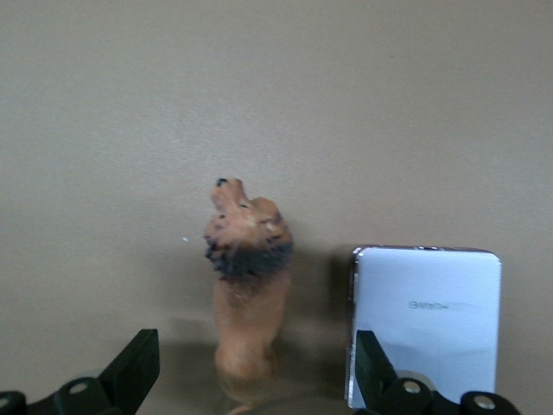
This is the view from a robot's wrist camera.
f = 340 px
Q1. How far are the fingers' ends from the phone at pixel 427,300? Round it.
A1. 3in.

